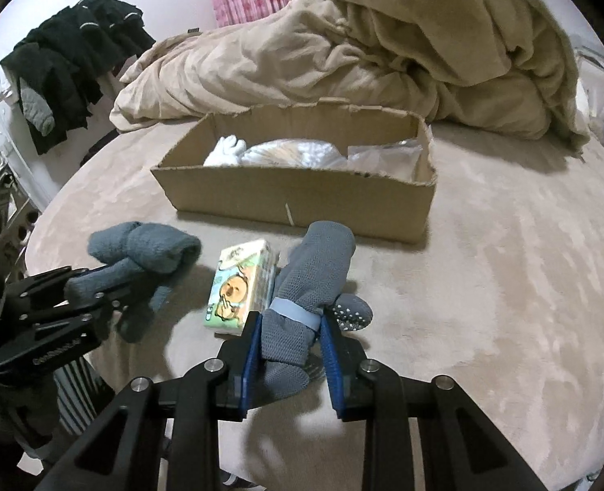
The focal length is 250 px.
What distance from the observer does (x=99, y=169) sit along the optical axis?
45.4 centimetres

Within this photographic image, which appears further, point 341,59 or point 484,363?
point 341,59

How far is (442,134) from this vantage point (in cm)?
31.0

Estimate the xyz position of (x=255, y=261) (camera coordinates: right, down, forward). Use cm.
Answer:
(-3.0, 1.1, 16.4)

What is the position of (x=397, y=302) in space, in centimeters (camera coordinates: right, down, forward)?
(6.9, 4.0, 16.7)

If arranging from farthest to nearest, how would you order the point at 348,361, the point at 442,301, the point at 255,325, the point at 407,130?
the point at 407,130 > the point at 442,301 > the point at 255,325 > the point at 348,361

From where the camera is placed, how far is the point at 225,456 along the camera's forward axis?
0.115 m

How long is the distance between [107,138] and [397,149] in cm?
194.3

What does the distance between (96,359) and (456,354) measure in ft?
1.013

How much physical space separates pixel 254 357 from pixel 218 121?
0.297 m

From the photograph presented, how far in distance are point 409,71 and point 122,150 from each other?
667 millimetres

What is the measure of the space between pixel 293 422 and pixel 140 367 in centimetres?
13.3

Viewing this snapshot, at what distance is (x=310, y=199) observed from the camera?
0.189 meters

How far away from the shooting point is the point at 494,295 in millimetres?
151

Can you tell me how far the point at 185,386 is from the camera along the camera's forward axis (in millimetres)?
61

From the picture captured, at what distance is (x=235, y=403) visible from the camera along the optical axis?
0.062 m

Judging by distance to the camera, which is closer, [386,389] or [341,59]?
[386,389]

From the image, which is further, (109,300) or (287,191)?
(287,191)

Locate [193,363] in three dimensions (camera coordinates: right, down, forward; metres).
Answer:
(-0.080, 0.087, 0.159)

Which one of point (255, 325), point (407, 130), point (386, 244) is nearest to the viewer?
point (255, 325)

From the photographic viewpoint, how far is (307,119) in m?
0.256

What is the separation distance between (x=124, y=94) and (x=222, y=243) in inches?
30.56

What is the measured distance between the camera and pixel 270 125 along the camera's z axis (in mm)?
273
